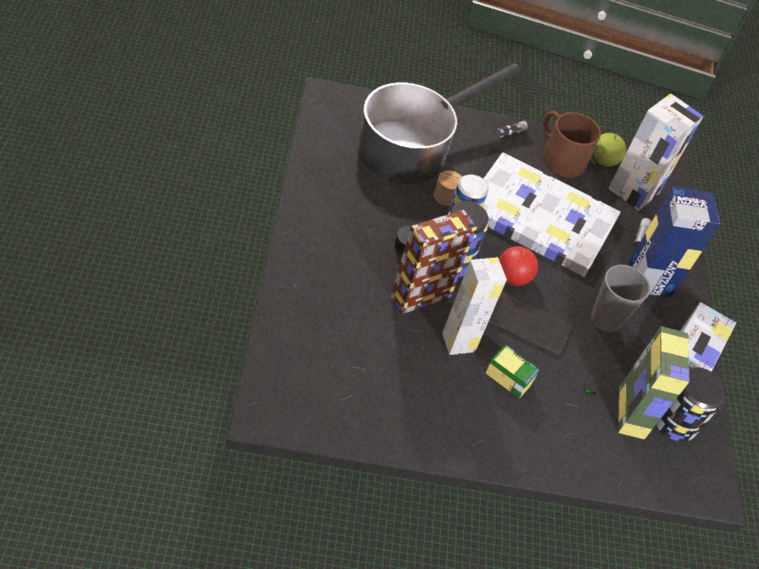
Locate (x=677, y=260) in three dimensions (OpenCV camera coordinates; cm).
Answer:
(50.2, -4.1, 163.2)

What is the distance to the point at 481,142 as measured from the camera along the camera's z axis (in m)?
1.88

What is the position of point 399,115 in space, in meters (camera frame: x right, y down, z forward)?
(0.039, -0.324, 1.856)

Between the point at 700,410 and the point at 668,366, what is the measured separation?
10.9 centimetres

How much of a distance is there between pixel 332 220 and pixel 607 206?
515 mm

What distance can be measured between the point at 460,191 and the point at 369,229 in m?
0.18

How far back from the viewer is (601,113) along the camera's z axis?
3139 millimetres

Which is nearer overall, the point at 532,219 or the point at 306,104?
the point at 532,219

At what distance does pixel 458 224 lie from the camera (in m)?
1.49

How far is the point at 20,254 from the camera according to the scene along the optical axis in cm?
242.2

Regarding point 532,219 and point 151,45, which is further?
point 151,45

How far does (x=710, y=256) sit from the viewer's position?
9.256 feet

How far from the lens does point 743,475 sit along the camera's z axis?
7.798 ft

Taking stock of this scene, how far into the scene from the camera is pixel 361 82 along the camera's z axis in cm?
303.8

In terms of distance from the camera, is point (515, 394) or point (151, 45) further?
point (151, 45)

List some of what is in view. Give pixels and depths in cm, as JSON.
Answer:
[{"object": "box", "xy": [675, 239], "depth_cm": 159.2}]

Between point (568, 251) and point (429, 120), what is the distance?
14.74 inches

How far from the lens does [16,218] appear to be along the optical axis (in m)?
2.49
